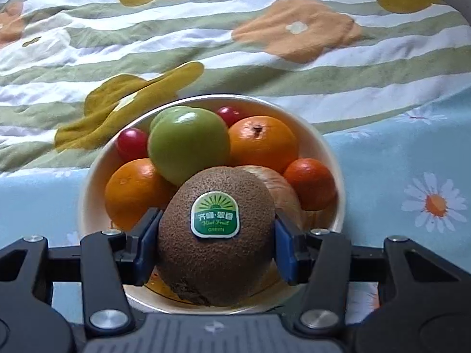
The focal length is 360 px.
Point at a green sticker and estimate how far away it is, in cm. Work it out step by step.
Pixel: (214, 211)
Opposite edges: (191, 214), (238, 214)
Size in pixels = 238 - 191 = 47 px
Actual size ≈ 1.6 cm
Distance from the camera = focal length · actual size / size in pixels = 360 · 1.6 / 47 = 12.3 cm
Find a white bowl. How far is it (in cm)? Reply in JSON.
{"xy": [94, 217], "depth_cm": 26.3}
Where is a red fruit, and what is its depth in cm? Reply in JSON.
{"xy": [131, 140], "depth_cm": 29.1}
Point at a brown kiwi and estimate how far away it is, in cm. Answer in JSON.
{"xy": [209, 272], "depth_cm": 11.2}
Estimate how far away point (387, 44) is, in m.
0.690
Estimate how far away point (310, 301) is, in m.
0.064
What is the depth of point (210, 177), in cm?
13.5
